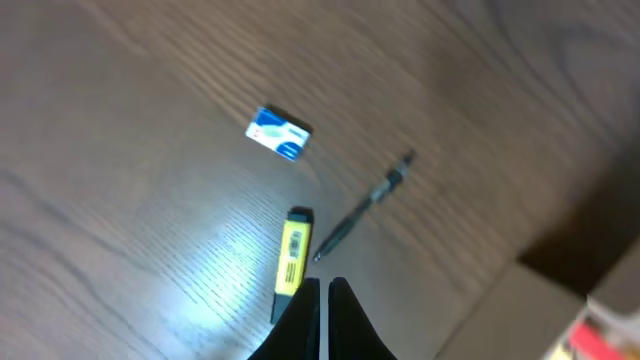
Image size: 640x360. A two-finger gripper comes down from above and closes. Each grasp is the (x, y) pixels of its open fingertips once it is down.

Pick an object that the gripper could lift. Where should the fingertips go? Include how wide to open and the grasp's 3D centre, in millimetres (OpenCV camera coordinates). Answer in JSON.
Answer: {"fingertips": [[266, 157], [292, 111]], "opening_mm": 52, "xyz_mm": [-43, -45, 322]}

